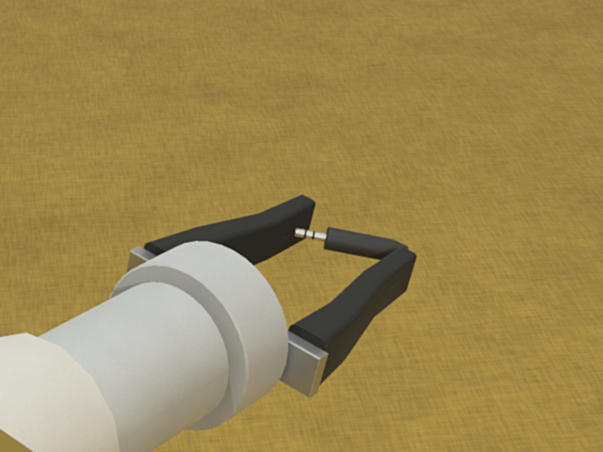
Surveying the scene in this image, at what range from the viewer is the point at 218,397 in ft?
1.757

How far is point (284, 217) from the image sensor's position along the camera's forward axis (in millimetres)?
634

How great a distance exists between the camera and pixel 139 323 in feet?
1.679

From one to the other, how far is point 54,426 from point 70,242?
631mm

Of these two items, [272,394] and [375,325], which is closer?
[272,394]

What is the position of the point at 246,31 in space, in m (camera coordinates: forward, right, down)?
(1.463, -0.053, -0.187)

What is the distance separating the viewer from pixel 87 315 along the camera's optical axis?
20.25 inches

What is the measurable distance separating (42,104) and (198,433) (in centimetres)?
49.5

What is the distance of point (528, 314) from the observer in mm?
1015

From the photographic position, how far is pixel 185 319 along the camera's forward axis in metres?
0.523

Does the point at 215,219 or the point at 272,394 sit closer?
the point at 272,394

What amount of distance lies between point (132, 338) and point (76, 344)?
0.80 inches

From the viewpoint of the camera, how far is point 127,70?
136.7cm

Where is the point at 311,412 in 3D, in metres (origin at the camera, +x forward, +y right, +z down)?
(0.905, 0.006, 0.111)

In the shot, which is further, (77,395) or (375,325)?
(375,325)

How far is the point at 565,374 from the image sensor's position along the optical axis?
952mm

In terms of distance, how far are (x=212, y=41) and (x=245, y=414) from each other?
60.9 cm

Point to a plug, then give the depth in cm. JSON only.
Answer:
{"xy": [352, 242], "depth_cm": 64.3}
